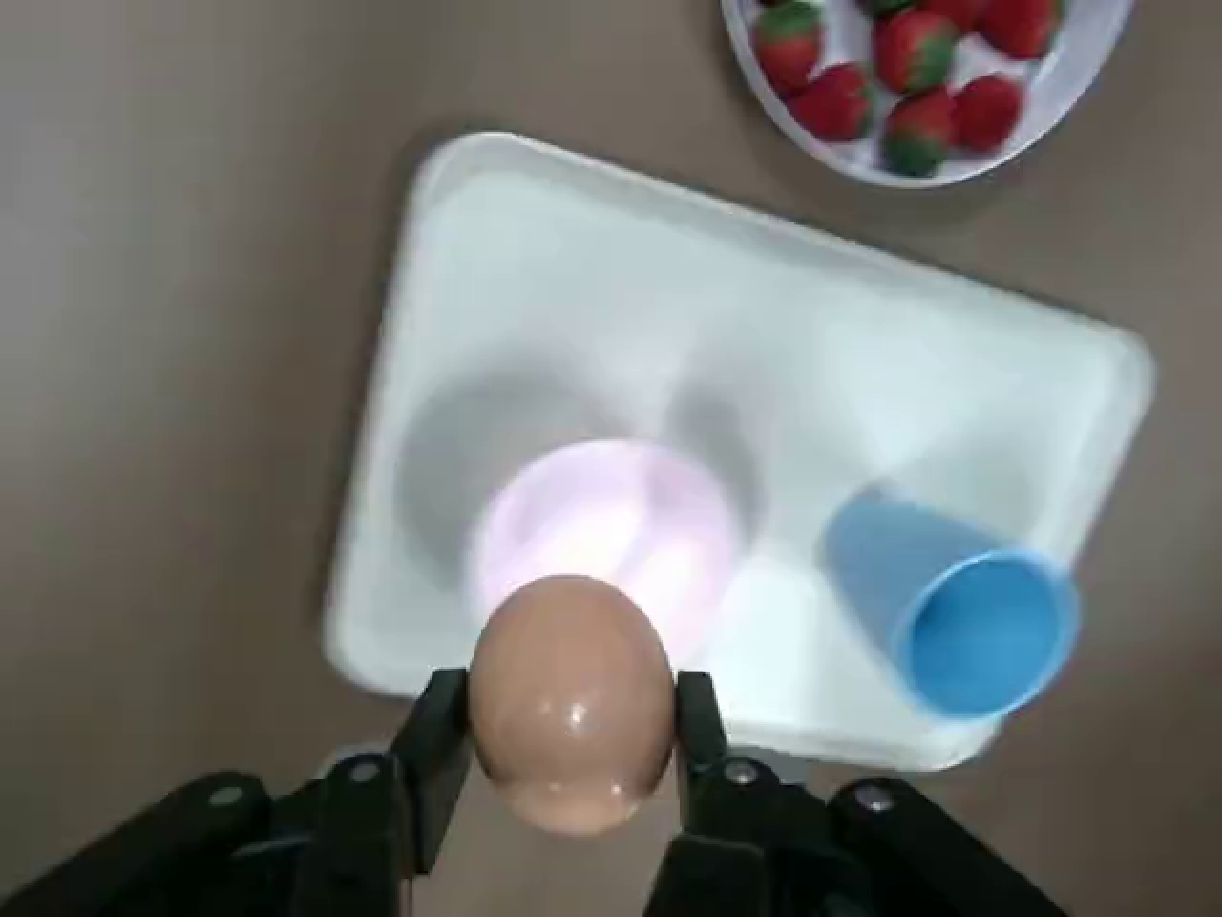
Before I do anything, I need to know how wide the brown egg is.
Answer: Probably around 3.7cm.
